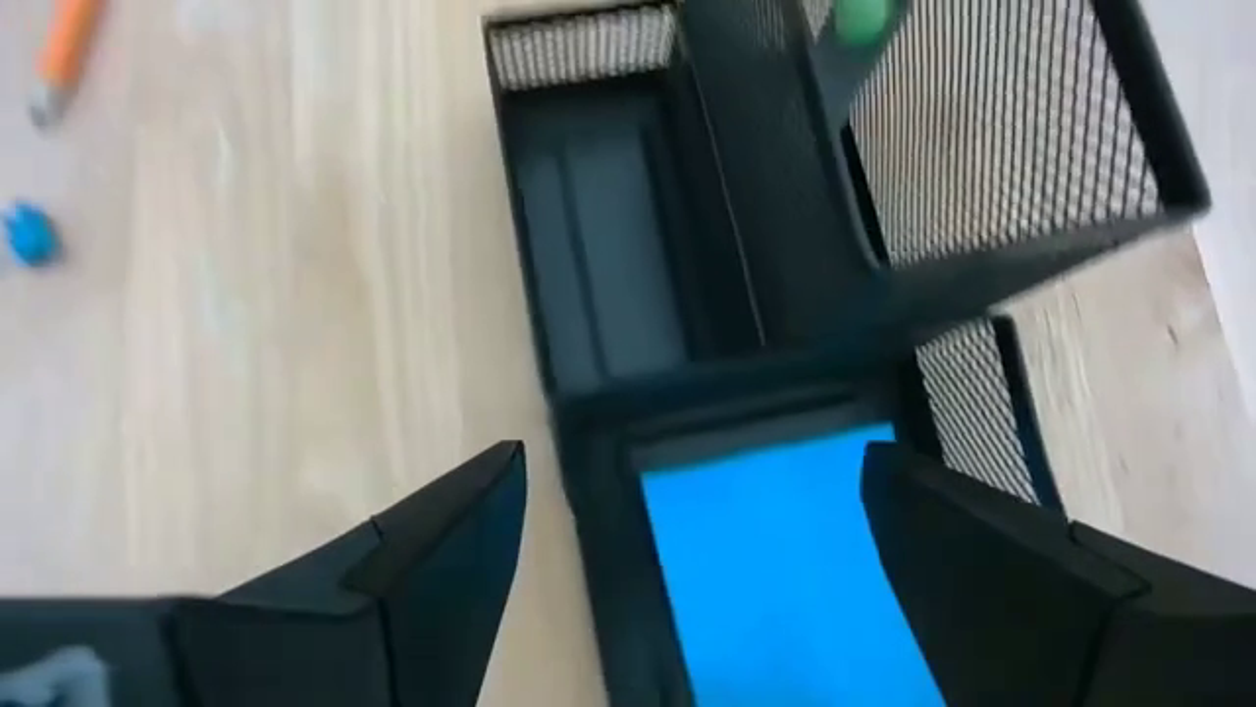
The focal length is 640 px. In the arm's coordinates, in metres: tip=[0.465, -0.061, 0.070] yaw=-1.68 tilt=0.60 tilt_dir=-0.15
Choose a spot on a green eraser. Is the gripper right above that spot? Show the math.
Green eraser: at (856, 28)
Going straight down, the gripper lands at: (663, 480)
Offset right in the image ≈ 0.036 m
Offset up in the image ≈ 0.090 m
Image right, in the arm's axes = (cos(yaw), sin(yaw)) = (cos(-1.68), sin(-1.68)) = (-0.109, -0.994)
Image up, in the arm's axes = (-sin(yaw), cos(yaw)) = (0.994, -0.109)
Move = offset right * image right + offset up * image up = 0.036 * (-0.109, -0.994) + 0.090 * (0.994, -0.109) = (0.086, -0.046) m
New position = tip + move = (0.465, -0.061) + (0.086, -0.046) = (0.551, -0.107) m
Length of the move = sqrt(0.086^2 + (-0.046)^2) = 0.098 m
Lined up (within 0.02 m)? 0.098 >= 0.02, so no
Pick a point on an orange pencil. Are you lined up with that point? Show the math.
Orange pencil: at (59, 81)
Going straight down, the gripper lands at: (663, 480)
Offset right in the image ≈ -0.182 m
Offset up in the image ≈ 0.118 m
Image right, in the arm's axes = (cos(yaw), sin(yaw)) = (cos(-1.68), sin(-1.68)) = (-0.109, -0.994)
Image up, in the arm's axes = (-sin(yaw), cos(yaw)) = (0.994, -0.109)
Move = offset right * image right + offset up * image up = -0.182 * (-0.109, -0.994) + 0.118 * (0.994, -0.109) = (0.137, 0.168) m
New position = tip + move = (0.465, -0.061) + (0.137, 0.168) = (0.602, 0.107) m
Length of the move = sqrt(0.137^2 + 0.168^2) = 0.217 m
Lined up (within 0.02 m)? 0.217 >= 0.02, so no
